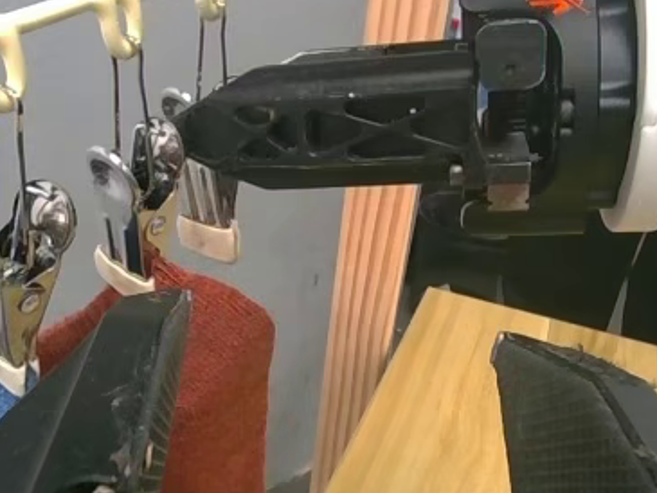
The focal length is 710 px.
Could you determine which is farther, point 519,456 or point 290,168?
point 290,168

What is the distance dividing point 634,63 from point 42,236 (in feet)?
0.421

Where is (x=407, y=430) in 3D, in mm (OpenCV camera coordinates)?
(52, 123, 464)

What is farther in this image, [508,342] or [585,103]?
[585,103]

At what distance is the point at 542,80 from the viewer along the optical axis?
5.76 inches

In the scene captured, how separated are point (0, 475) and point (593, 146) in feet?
0.431

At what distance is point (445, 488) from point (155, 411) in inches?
14.87

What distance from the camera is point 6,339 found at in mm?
156

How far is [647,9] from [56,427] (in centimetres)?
13.4

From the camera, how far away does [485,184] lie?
0.513ft

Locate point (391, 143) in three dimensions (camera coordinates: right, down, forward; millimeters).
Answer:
(13, -22, 156)

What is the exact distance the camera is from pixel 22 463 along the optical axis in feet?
0.203

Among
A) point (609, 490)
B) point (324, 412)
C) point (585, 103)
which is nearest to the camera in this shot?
point (609, 490)

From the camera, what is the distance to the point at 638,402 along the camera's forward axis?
3.04 inches

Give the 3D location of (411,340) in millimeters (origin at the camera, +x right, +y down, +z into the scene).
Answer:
(65, 76, 567)

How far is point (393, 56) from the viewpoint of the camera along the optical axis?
6.11 inches

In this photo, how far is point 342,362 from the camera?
54.8 centimetres

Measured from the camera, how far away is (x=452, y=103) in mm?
148

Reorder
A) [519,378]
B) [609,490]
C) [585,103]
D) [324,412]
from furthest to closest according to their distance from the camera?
1. [324,412]
2. [585,103]
3. [519,378]
4. [609,490]

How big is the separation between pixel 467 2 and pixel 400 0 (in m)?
0.288

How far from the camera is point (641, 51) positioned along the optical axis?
14.5cm

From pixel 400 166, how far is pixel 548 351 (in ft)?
0.244
